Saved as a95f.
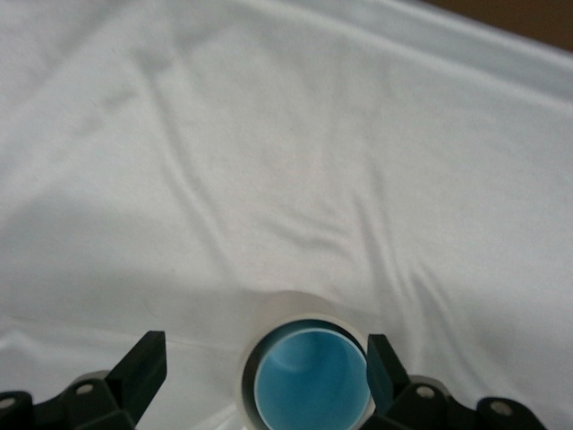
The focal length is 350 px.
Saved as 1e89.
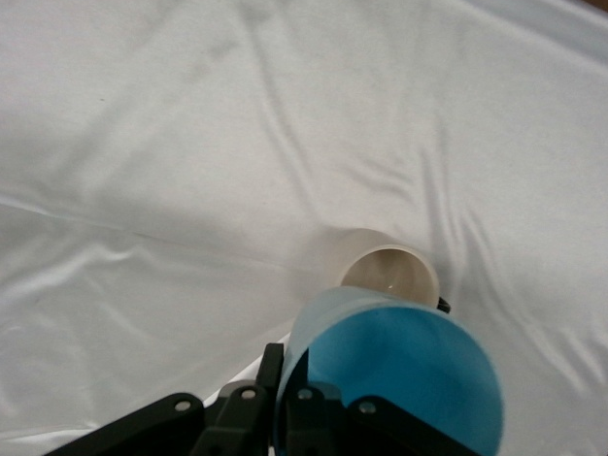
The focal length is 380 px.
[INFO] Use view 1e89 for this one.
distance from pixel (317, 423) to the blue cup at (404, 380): 104 millimeters
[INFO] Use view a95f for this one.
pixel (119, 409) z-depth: 89 millimeters
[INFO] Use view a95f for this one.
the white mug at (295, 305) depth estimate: 302 millimeters
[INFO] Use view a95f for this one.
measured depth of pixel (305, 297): 307 millimeters
